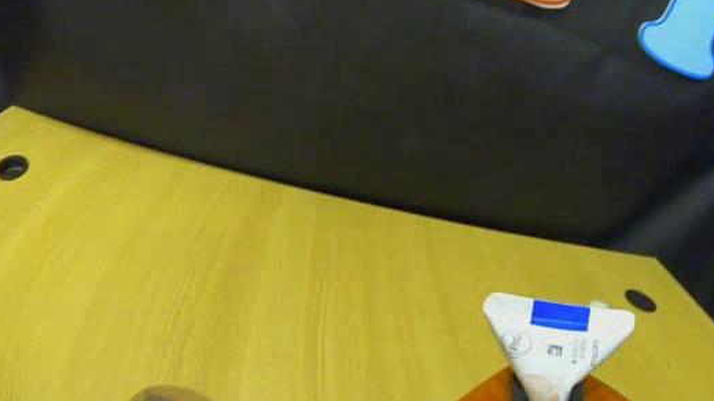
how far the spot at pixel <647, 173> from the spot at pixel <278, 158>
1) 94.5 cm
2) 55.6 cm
2
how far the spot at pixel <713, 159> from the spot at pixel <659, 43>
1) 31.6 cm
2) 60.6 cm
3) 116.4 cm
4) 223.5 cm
1
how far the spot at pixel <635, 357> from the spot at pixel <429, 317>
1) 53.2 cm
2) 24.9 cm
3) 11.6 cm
2
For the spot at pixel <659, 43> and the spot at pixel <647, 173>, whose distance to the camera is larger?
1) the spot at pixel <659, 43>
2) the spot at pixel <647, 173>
2
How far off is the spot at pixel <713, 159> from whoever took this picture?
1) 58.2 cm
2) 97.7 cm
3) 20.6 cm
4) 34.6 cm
1
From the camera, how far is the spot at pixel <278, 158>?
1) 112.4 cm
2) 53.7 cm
2
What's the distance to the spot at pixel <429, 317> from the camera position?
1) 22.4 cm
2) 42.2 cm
2
